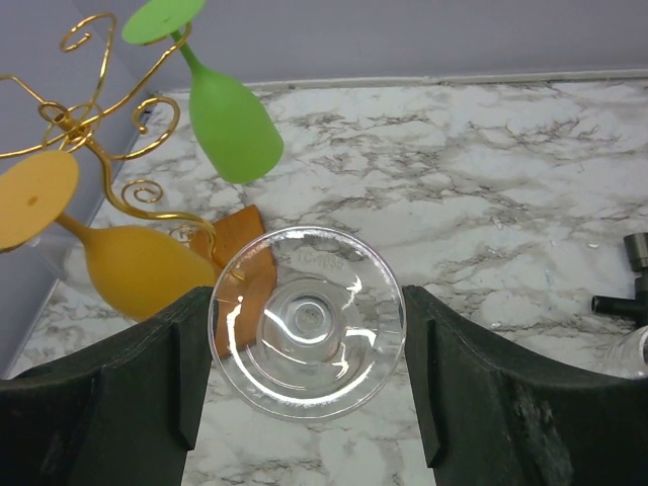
Give me the range from the camera to the spot at pixel column 609, row 330.
A. 17 inches B. 3 inches C. 9 inches D. 5 inches
A
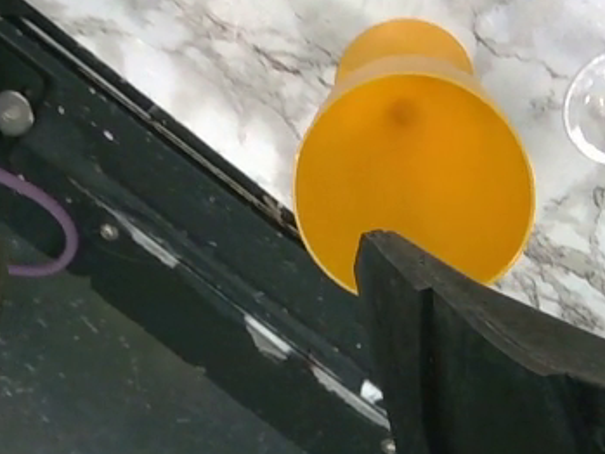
Give me the range from the camera to the spot at pixel column 279, row 127.
A. 16 inches B. 10 inches
A
